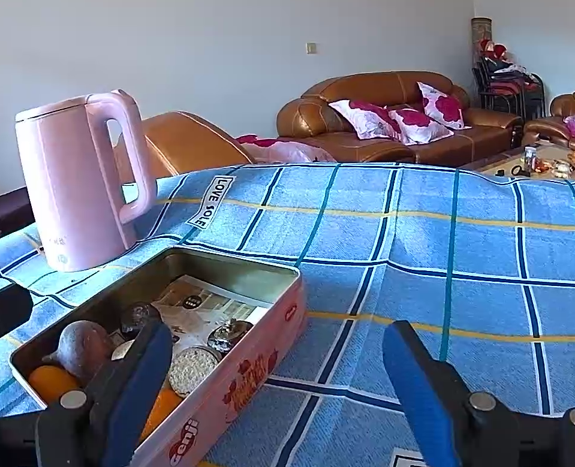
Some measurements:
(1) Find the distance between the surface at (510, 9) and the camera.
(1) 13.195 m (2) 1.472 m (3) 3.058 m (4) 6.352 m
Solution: 3
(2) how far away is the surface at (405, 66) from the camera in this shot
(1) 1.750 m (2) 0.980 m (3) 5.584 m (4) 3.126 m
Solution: 4
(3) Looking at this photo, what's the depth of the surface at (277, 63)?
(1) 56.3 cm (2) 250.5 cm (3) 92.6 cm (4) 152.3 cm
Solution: 2
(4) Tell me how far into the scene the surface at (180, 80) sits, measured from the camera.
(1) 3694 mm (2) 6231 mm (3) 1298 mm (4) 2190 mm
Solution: 4
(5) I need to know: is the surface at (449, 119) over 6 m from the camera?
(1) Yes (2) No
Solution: 2
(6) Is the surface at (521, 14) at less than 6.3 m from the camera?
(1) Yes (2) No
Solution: 1
